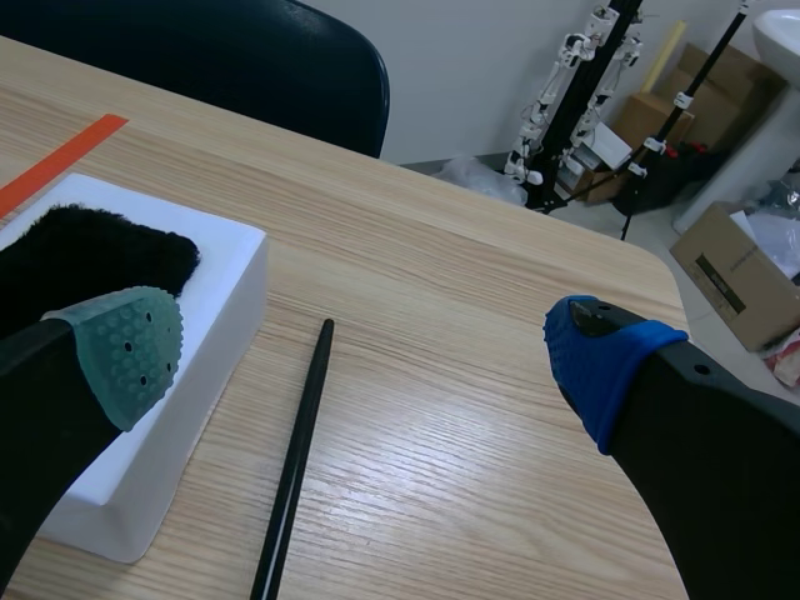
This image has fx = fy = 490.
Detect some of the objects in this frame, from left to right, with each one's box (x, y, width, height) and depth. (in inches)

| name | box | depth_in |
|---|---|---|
| orange strip | [0, 114, 128, 105] | 14.2 |
| black furry cloth | [0, 205, 200, 134] | 8.5 |
| dark blue chair | [0, 0, 389, 158] | 19.0 |
| white box | [0, 174, 268, 388] | 7.0 |
| black stick | [250, 319, 84, 281] | 9.0 |
| clear plastic bag | [432, 158, 94, 48] | 67.8 |
| black tripod | [525, 2, 224, 238] | 70.0 |
| white box | [575, 122, 57, 48] | 70.2 |
| cardboard box | [611, 92, 83, 58] | 71.4 |
| black stick | [615, 9, 133, 232] | 74.7 |
| cardboard box | [656, 44, 130, 107] | 70.6 |
| cardboard box | [671, 204, 129, 147] | 64.1 |

